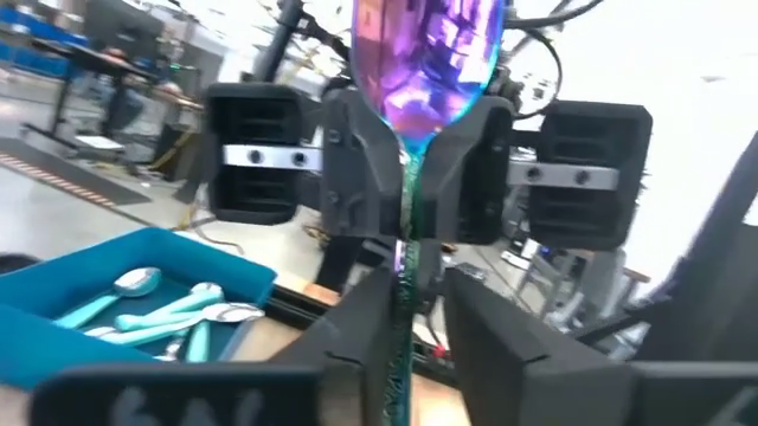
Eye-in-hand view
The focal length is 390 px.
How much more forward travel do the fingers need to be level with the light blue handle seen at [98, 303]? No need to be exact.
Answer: 25 cm.
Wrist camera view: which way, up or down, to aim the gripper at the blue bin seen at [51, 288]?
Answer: Down.
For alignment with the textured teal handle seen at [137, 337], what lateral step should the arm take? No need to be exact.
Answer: 23 cm to the left.
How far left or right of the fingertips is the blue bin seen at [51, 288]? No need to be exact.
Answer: 33 cm to the left.
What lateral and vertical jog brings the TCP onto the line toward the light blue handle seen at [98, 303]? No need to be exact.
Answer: 31 cm to the left and 17 cm down.
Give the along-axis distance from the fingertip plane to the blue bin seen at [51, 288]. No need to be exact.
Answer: 22 cm.
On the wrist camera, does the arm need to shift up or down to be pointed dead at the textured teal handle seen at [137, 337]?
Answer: Down.
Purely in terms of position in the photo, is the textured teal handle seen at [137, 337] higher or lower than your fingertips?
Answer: Lower.
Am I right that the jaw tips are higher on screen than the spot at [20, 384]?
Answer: Yes.
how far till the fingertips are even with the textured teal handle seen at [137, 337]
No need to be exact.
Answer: 18 cm.
